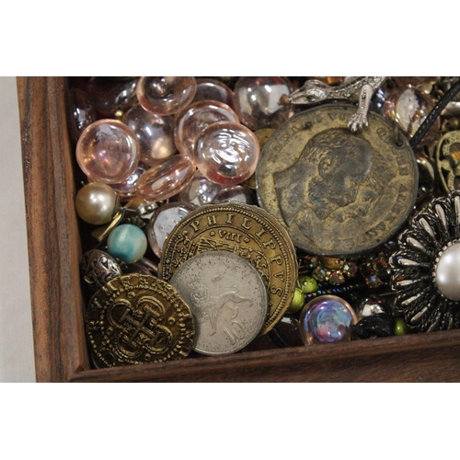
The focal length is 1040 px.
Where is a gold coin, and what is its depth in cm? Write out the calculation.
Location: (337, 181)
Edges: (259, 161), (414, 201)
Span in pixels = √((414 - 259)² + (201 - 161)²) = 160 px
True span ≈ 4.6 cm
Depth = focal length × true span / span in pixels = 1040 × 4.6 / 160 = 29.9 cm
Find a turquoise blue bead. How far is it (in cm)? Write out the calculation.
Location: (127, 243)
Edges: (108, 238), (146, 248)
Span in pixels = √((146 - 108)² + (248 - 238)²) = 39 px
True span ≈ 1.1 cm
Depth = focal length × true span / span in pixels = 1040 × 1.1 / 39 = 29.3 cm
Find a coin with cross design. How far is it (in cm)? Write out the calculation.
Location: (138, 322)
Edges: (86, 319), (194, 326)
Span in pixels = √((194 - 86)² + (326 - 319)²) = 108 px
True span ≈ 2.9 cm
Depth = focal length × true span / span in pixels = 1040 × 2.9 / 108 = 27.9 cm
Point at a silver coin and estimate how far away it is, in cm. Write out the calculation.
Location: (223, 301)
Edges: (205, 252), (239, 349)
Span in pixels = √((239 - 205)² + (349 - 252)²) = 103 px
True span ≈ 2.8 cm
Depth = focal length × true span / span in pixels = 1040 × 2.8 / 103 = 28.3 cm
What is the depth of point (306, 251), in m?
0.294
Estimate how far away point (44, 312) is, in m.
0.268
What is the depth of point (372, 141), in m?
0.303
